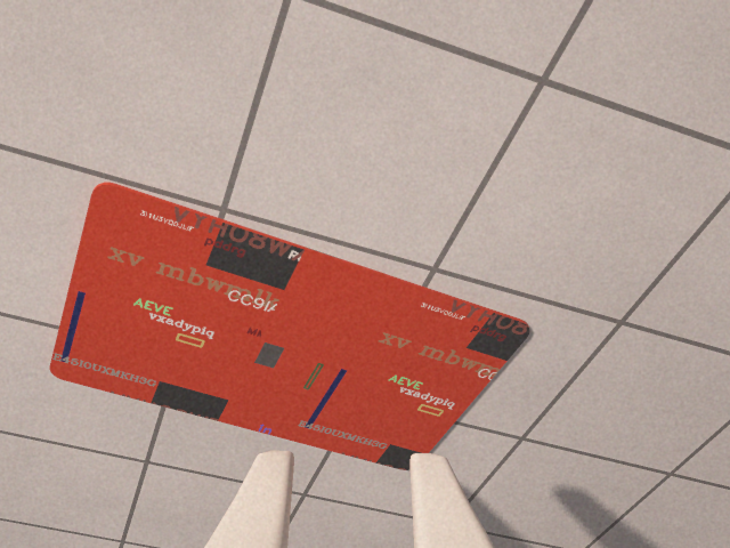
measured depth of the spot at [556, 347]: 150 millimetres
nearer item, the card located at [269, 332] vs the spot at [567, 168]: the spot at [567, 168]
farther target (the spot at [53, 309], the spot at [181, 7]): the spot at [53, 309]
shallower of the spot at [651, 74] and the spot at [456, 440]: the spot at [651, 74]
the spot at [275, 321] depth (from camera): 143 millimetres
